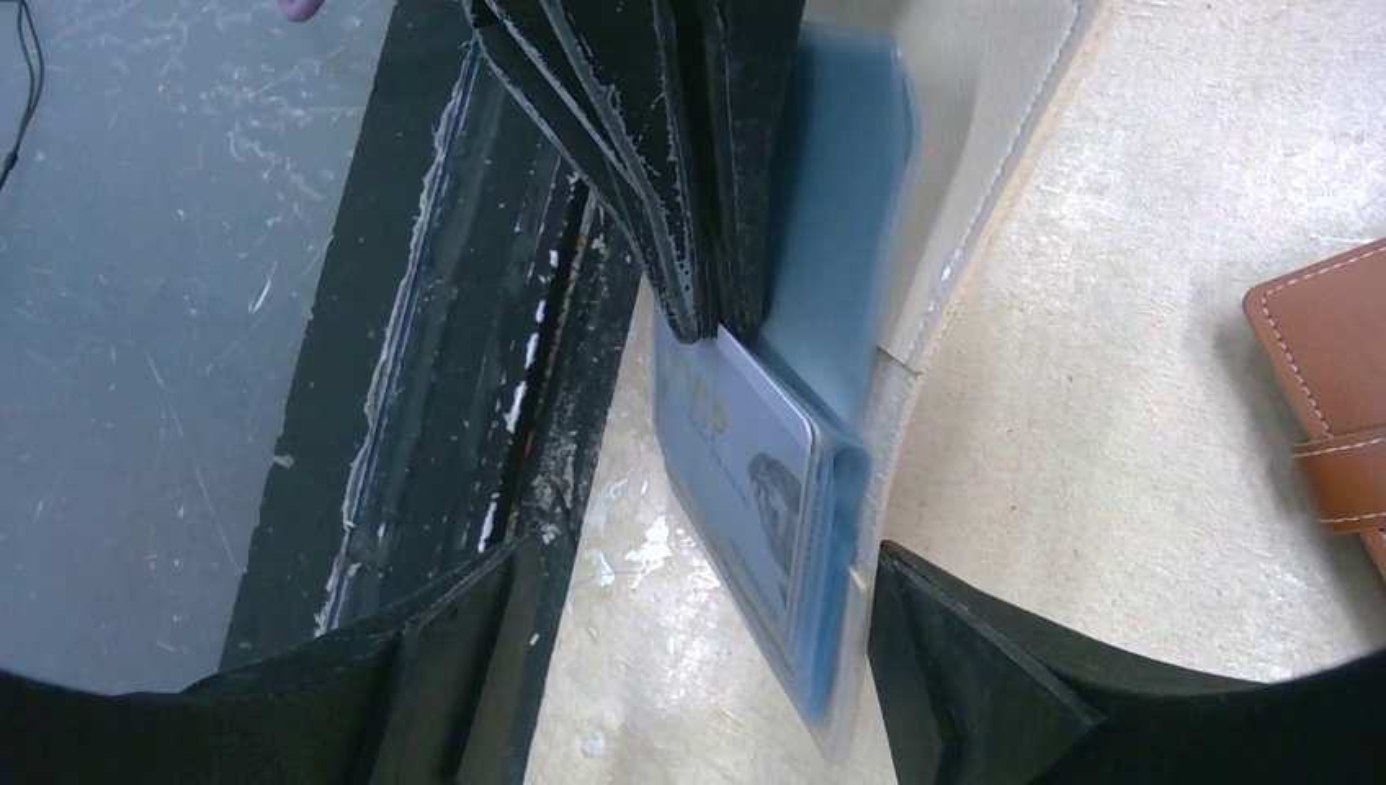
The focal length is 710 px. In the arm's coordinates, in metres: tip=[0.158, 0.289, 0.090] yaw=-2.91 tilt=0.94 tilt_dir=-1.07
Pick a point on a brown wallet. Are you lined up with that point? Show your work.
Brown wallet: pixel (1316, 311)
Where the gripper would land if lowered straight down: (714, 523)
Offset right in the picture ≈ 0.133 m
Offset up in the picture ≈ 0.049 m
Picture right, in the arm's axes = (cos(yaw), sin(yaw)) = (cos(-2.91), sin(-2.91)) = (-0.973, -0.230)
Picture up, in the arm's axes = (-sin(yaw), cos(yaw)) = (0.230, -0.973)
Move = offset right · picture right + offset up · picture up = 0.133 · (-0.973, -0.230) + 0.049 · (0.230, -0.973) = (-0.118, -0.078) m
Target = tip + move = (0.158, 0.289) + (-0.118, -0.078) = (0.040, 0.211) m
Length of the move = √((-0.118)² + (-0.078)²) = 0.141 m
Lined up (within 0.02 m)? 0.141 ≥ 0.02, so no
